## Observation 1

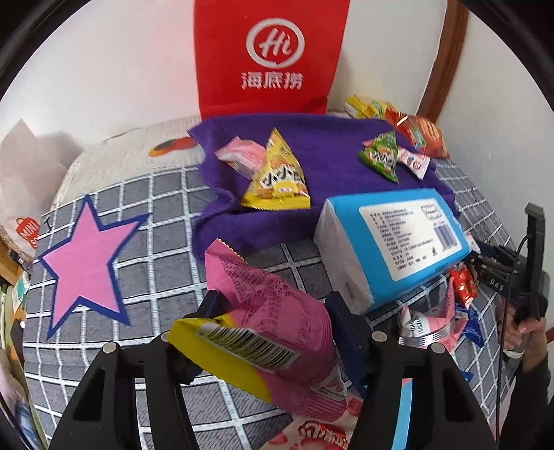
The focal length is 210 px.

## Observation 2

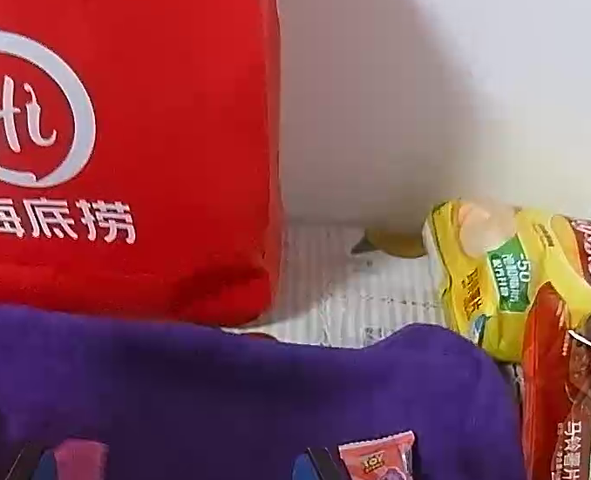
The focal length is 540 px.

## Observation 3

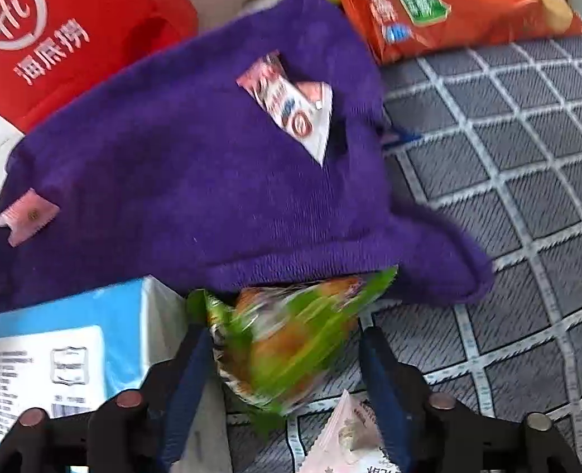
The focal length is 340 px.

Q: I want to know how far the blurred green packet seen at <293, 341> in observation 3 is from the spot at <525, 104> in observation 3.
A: 19.6 cm or so.
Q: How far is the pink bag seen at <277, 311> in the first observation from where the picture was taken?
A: About 8.2 cm.
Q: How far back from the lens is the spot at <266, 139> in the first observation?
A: Depth: 29.0 cm.
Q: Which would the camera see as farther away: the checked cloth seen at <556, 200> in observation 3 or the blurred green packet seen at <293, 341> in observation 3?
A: The checked cloth is deeper.
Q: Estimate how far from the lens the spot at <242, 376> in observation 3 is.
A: About 11.6 cm.
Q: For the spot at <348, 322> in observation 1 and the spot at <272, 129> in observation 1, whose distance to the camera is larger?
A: It would be the spot at <272, 129> in observation 1.
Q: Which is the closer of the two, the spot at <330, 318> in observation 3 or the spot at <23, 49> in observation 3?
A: Pretty sure it's the spot at <330, 318> in observation 3.
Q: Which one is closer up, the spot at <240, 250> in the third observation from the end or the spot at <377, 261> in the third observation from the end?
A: The spot at <377, 261> in the third observation from the end is closer to the camera.
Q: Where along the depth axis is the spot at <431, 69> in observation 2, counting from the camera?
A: Roughly 32.7 cm from the viewpoint.
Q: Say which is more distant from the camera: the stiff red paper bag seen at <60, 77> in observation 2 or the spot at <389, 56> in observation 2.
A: The spot at <389, 56> in observation 2 is farther.
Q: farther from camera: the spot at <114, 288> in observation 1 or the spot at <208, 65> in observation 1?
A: That would be the spot at <208, 65> in observation 1.
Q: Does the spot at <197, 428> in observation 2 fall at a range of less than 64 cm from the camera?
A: yep
